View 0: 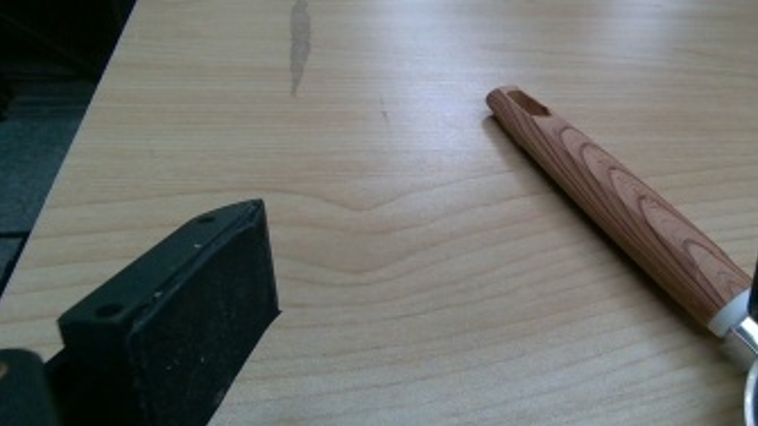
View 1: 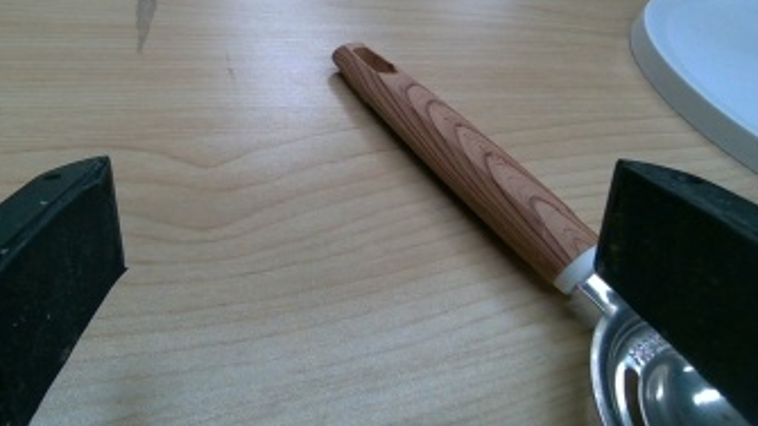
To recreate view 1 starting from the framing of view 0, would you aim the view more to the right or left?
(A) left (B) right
B
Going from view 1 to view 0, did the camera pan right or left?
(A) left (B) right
A
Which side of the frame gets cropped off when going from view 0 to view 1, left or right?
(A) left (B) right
A
